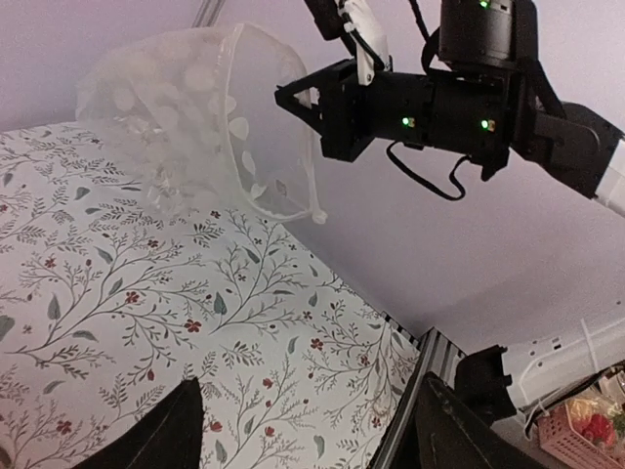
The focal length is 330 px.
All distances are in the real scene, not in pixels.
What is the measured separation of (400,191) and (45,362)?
530mm

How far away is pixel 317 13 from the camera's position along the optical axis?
0.211m

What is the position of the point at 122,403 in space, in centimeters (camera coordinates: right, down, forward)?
(-16.9, 15.6, 24.1)

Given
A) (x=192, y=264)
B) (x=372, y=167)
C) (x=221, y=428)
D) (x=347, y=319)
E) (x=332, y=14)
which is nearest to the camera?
(x=332, y=14)

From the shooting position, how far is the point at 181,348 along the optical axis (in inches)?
12.49

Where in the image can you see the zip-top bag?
(185, 106)

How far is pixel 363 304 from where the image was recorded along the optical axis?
527mm

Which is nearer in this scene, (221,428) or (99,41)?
(221,428)

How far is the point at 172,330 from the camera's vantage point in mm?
326

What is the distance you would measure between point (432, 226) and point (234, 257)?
0.314 meters

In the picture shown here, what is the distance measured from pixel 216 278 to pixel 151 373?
0.158 m

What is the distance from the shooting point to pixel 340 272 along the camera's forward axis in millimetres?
624

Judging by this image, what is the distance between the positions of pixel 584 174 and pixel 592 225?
33.8 cm

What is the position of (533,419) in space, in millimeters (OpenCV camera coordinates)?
(455, 385, 496)

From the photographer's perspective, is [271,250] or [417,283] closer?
[271,250]

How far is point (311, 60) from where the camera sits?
20.76 inches

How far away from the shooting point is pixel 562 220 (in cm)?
41.6

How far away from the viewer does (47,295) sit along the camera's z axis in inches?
10.49
